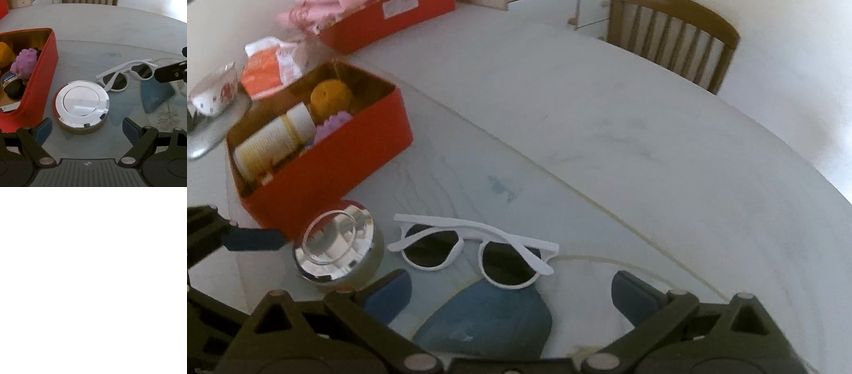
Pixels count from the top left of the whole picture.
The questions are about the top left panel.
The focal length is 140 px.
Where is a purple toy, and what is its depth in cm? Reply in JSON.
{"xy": [25, 64], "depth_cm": 19.3}
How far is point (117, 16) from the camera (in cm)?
41.6
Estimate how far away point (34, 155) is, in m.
0.062
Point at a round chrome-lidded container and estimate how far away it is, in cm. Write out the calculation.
Location: (82, 101)
Opposite edges: (52, 107), (109, 107)
Size in the image = 109 - 52 = 57 px
True size ≈ 7.3 cm
Distance from the camera = focal length × true size / size in the image = 140 × 7.3 / 57 = 17.9 cm
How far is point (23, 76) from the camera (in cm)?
20.4
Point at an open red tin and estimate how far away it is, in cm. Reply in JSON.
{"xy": [44, 81], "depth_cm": 19.5}
